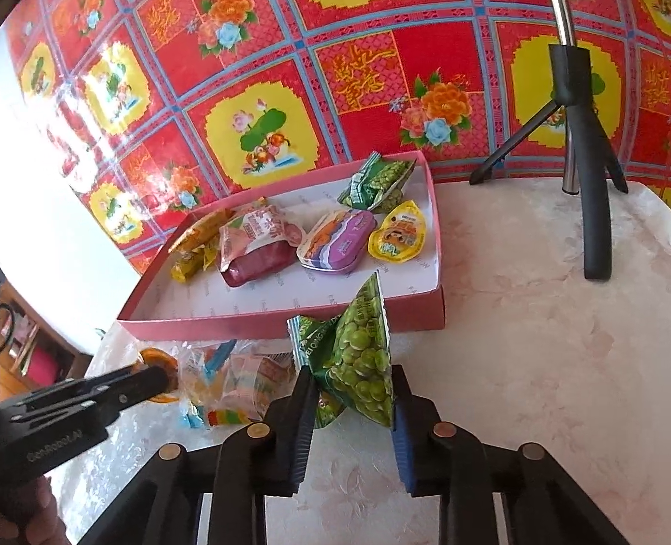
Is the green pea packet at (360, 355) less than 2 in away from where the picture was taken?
No.
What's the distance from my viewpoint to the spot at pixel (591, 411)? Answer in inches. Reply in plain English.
It's roughly 3.4 in from the lens.
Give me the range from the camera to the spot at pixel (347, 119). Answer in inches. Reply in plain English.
Roughly 9.4 in.
